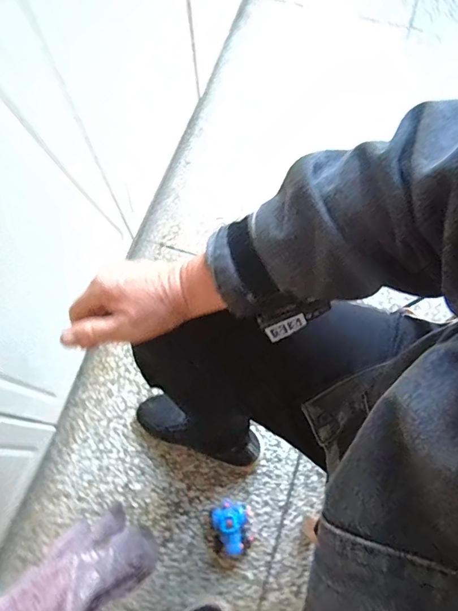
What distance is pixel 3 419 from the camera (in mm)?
646

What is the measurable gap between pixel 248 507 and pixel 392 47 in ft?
4.53

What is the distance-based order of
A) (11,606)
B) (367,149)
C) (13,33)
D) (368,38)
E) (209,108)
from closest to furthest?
(367,149), (11,606), (13,33), (209,108), (368,38)

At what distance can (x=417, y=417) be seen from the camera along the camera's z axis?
0.578 feet

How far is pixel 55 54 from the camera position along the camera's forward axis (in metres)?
0.52

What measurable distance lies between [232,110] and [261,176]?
277 mm

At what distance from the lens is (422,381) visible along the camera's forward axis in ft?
0.61

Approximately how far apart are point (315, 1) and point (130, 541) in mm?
1680

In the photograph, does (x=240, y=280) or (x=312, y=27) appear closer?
(x=240, y=280)

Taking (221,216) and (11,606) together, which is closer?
(11,606)

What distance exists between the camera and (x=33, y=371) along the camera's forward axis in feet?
2.41

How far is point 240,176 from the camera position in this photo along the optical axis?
3.722ft

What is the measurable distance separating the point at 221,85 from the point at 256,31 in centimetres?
27.0

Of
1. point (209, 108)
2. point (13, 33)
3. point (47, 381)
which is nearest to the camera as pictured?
point (13, 33)

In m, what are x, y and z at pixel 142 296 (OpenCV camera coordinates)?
(-0.075, -0.008, 0.376)

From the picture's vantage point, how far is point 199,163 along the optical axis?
1161 mm

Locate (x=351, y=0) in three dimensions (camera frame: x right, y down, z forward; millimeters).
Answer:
(419, -1039, 1483)

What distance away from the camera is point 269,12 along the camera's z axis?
143.8 centimetres

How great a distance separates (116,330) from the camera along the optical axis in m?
0.38

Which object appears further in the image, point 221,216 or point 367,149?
point 221,216

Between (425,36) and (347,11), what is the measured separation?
0.28 m

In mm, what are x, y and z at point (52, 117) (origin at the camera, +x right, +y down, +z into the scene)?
(-226, -241, 559)
